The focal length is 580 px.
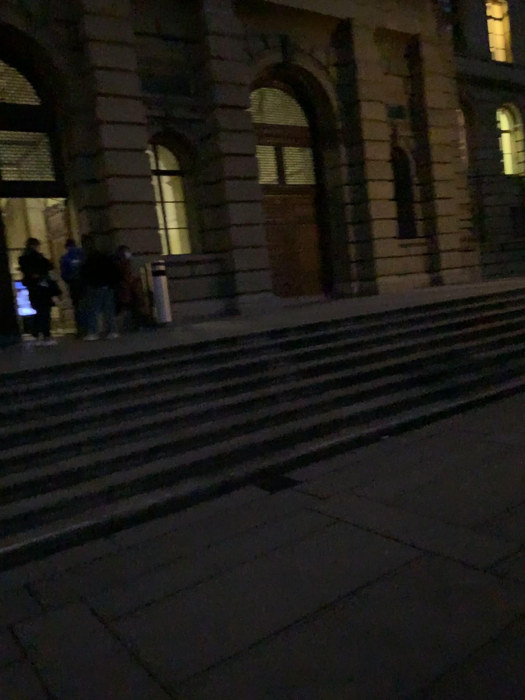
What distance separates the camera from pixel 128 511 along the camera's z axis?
4.45 m

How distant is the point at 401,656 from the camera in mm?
2467

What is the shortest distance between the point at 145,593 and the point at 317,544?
108 centimetres

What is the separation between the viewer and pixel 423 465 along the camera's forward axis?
190 inches

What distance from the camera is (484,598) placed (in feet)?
9.23

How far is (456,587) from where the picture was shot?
2.94m

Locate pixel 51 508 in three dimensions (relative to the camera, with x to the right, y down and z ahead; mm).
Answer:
(-1610, 1279, 4488)

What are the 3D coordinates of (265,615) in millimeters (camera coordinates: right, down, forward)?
(20, 1362, 2912)

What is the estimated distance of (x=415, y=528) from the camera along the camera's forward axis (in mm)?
3705

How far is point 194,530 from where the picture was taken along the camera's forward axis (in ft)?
13.4

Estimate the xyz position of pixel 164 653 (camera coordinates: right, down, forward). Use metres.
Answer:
(-0.45, 1.44, 2.69)

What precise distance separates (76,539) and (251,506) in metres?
1.28

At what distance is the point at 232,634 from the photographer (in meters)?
2.78

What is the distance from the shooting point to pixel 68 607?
3.22 meters
